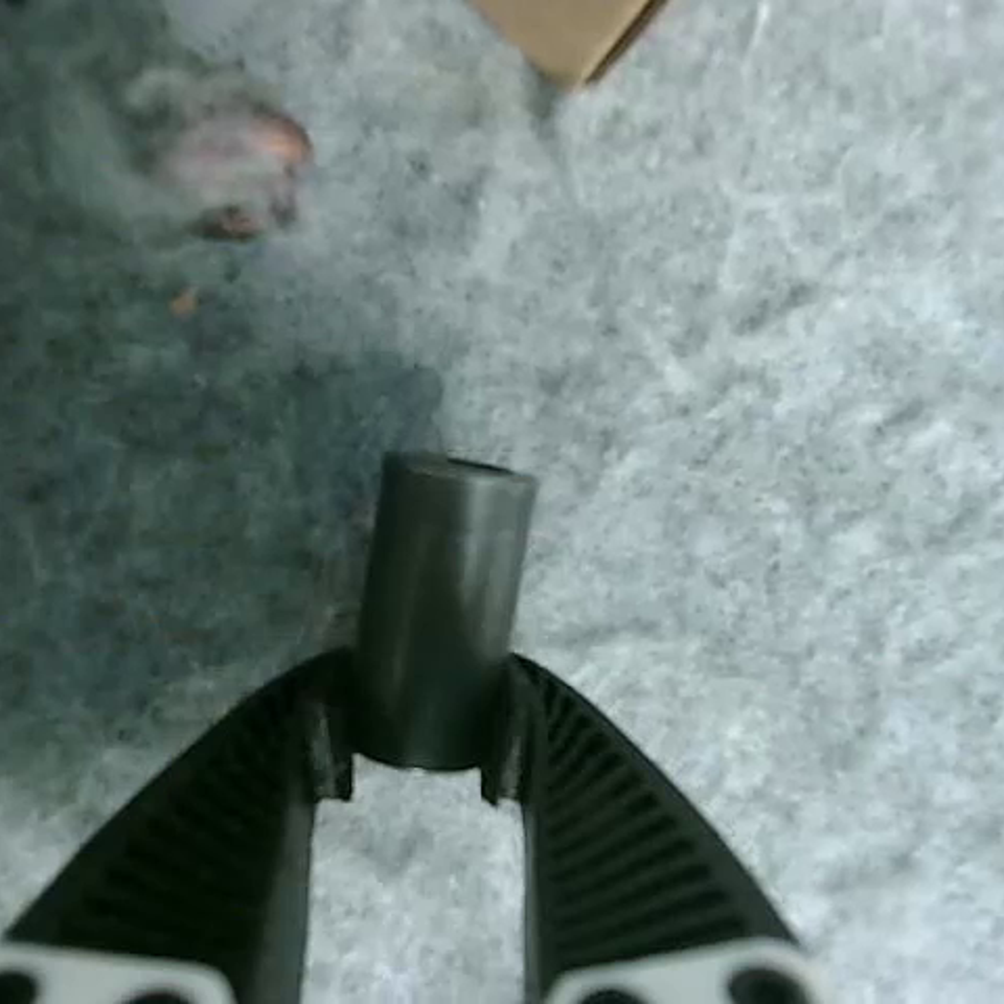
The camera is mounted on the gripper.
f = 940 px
The real-world width of the dark sleeve seen at (444, 586) is close to 19 millimeters.
The estimate for the length of the dark sleeve seen at (444, 586) is 37 millimeters.
The estimated depth of the dark sleeve seen at (444, 586) from the camera is 111 millimeters.
